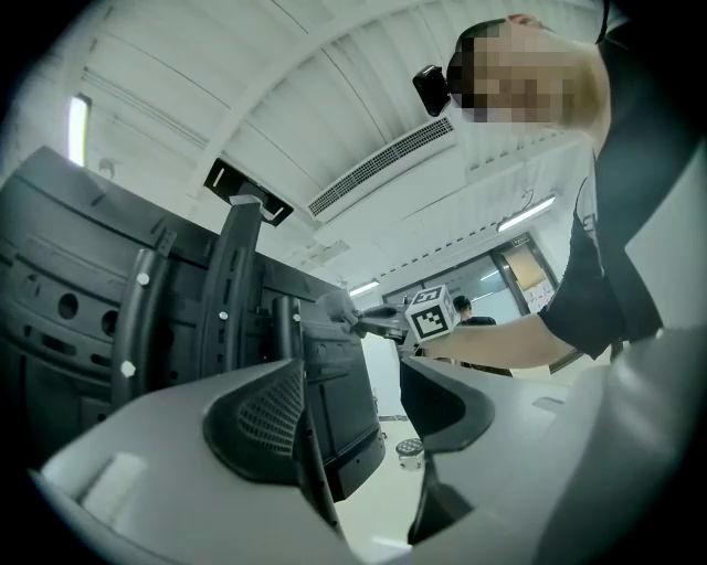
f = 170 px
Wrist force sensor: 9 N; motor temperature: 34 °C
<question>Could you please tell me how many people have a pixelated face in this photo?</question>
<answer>One person has a pixelated face.</answer>
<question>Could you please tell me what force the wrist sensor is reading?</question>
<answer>The wrist force sensor is reading 9 N.</answer>
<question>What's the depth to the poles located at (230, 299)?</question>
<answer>0.23m</answer>
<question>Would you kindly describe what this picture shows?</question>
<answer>A fisheye view from a gripper shows a person in a dark short-sleeved top reaching toward a large dark panel with upright posts in a bright white room.</answer>
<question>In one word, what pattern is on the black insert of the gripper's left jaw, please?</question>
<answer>Mesh</answer>
